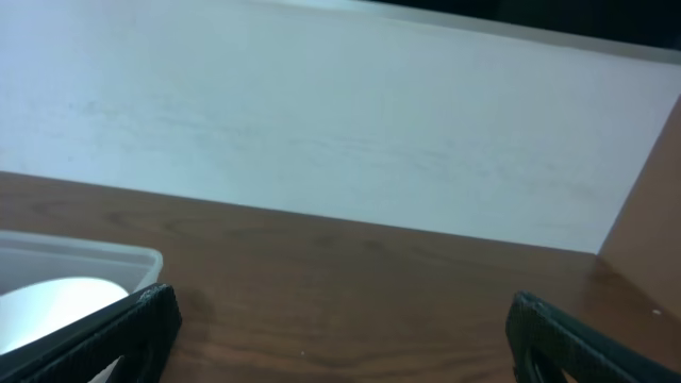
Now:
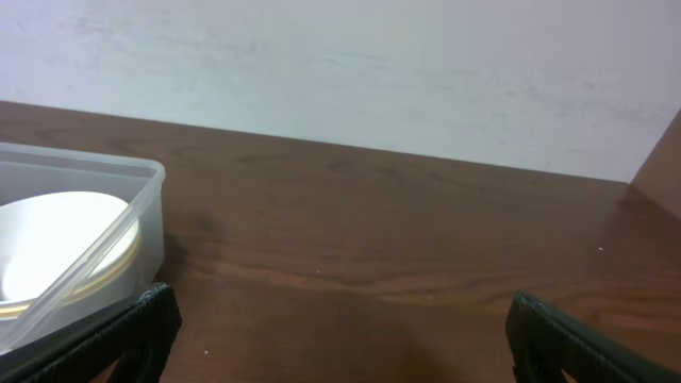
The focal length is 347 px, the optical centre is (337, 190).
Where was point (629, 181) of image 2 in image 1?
[596, 252]
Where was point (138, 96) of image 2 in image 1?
[136, 170]
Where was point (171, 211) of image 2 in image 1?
hidden
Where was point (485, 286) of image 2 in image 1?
[462, 366]
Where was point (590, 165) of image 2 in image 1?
[559, 237]
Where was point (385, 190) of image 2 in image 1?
[368, 265]
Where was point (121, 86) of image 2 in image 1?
[121, 161]
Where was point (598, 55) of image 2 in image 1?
[556, 141]
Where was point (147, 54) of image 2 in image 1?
[148, 133]
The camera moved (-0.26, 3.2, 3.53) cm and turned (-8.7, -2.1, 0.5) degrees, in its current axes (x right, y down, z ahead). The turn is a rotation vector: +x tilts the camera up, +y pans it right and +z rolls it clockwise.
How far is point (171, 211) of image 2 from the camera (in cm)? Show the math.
In image 1: hidden, so can't triangulate
Estimated depth ≈ 39.7 cm
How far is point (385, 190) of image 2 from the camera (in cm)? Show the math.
In image 1: (368, 265)
Lens distortion: small
With the camera's turn undone = (368, 265) rotated by (8.7, 2.1, -0.5) degrees = (381, 211)
Parallax in y = 211 − 190 = 21 px
Pixels from centre = 211 − 190 = 21 px
Depth = (focal length × move down − pixels from centre × move ahead) / parallax = (347 × 3.2 − 21 × 3.53) / 21 = (1110.4 − 74.13) / 21 = 1036.27 / 21 = 49.3 cm
